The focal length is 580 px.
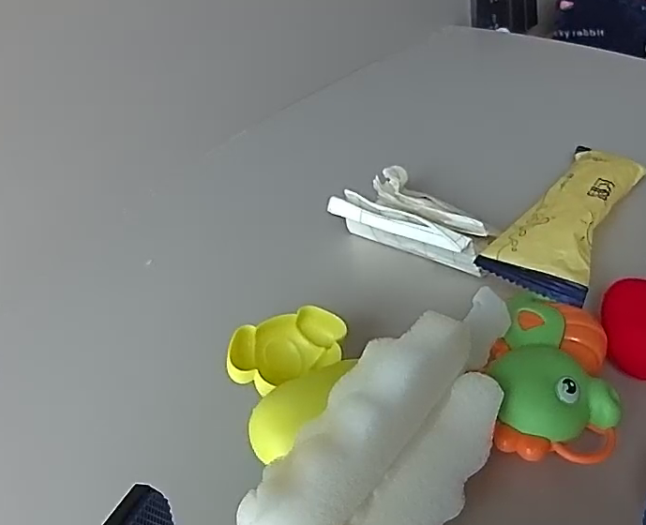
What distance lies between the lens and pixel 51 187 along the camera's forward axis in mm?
332

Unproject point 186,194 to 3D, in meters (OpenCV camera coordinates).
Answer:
(-0.090, -0.046, 0.373)

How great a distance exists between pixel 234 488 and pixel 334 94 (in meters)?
0.357

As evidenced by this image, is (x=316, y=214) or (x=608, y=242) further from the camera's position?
(x=316, y=214)

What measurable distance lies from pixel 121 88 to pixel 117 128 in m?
0.026

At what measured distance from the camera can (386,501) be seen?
14.4 centimetres

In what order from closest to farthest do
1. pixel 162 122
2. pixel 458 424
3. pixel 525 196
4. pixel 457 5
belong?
pixel 458 424 < pixel 525 196 < pixel 162 122 < pixel 457 5

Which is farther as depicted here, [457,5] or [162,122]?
[457,5]

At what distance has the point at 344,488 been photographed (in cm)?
13.8

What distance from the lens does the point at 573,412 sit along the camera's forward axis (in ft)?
0.548

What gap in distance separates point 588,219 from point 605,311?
49 mm

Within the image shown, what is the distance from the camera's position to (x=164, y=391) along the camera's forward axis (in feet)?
0.779

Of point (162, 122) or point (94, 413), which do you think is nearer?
point (94, 413)

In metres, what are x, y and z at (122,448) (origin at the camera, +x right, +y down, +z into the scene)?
(-0.083, 0.072, 0.216)

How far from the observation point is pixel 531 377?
0.573 feet

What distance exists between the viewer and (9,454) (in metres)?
0.224

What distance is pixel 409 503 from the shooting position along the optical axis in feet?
0.477

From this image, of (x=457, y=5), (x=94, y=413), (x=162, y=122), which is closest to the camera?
(x=94, y=413)

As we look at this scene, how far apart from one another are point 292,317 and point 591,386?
10.8 centimetres

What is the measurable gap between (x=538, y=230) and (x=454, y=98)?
22.3 centimetres

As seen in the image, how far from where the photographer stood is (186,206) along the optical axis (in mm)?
359

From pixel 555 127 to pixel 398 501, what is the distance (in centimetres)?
31.4

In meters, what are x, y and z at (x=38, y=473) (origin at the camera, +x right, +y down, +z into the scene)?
(-0.124, 0.083, 0.213)
